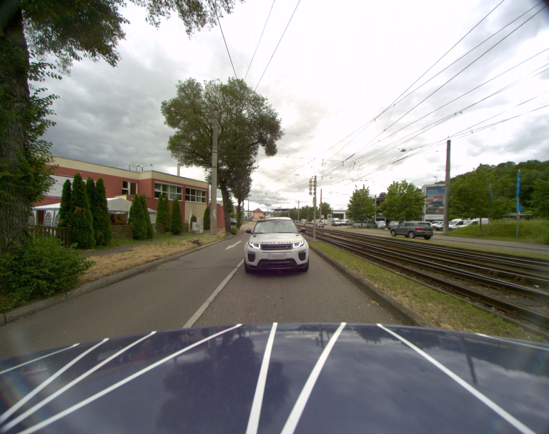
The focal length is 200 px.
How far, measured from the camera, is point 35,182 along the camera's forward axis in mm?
3891

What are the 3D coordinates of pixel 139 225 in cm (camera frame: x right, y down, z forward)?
(-879, 56, 1320)

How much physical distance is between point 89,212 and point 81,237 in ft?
4.86

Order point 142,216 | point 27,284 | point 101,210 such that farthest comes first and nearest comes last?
point 142,216 > point 101,210 > point 27,284

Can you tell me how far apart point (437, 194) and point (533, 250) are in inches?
1778

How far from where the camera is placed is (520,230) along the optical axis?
20.7 meters

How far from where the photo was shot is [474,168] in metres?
22.2

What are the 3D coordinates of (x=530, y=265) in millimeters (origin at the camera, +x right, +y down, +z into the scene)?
(9817, 1849, 7641)

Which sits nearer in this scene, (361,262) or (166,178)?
(361,262)

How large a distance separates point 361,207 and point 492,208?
80.2 feet

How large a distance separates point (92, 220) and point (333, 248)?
13.0 metres

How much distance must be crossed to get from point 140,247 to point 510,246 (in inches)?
1020

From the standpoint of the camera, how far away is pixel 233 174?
2006 cm

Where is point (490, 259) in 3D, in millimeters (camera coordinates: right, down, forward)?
(9630, 1898, 8899)

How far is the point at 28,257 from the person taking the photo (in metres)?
3.92

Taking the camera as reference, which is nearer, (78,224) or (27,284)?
(27,284)

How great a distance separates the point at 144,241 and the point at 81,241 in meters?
4.51

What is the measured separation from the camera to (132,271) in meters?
6.41

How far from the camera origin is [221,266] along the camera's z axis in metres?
7.64

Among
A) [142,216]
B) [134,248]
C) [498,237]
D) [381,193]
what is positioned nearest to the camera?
[134,248]

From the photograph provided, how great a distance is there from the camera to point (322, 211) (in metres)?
68.1

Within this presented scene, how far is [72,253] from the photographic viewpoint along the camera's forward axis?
4.53 meters

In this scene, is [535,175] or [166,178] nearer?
[166,178]
